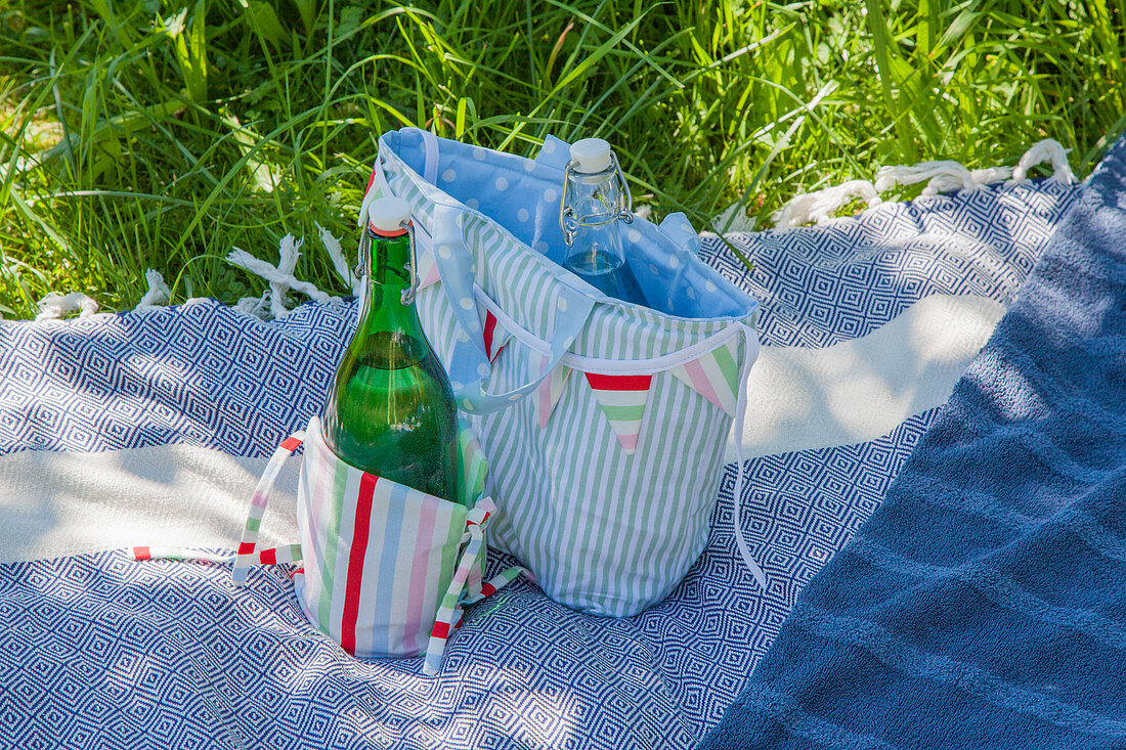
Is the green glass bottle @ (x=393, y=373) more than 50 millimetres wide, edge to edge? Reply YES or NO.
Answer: YES.
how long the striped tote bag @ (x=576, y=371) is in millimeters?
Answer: Approximately 358 millimetres.
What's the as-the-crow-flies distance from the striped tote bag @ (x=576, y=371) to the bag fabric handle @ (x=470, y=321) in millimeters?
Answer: Approximately 97 millimetres.
